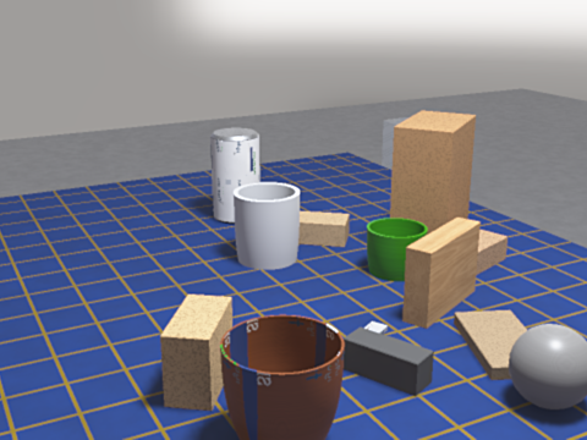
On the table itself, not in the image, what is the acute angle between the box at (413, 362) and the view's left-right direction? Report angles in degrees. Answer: Approx. 38°
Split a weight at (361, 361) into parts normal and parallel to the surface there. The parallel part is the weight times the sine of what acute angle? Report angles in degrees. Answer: Approx. 90°
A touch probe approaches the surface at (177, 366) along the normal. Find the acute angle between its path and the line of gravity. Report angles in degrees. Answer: Approx. 90°
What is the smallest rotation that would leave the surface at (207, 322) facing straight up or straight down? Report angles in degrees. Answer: Approx. 0°
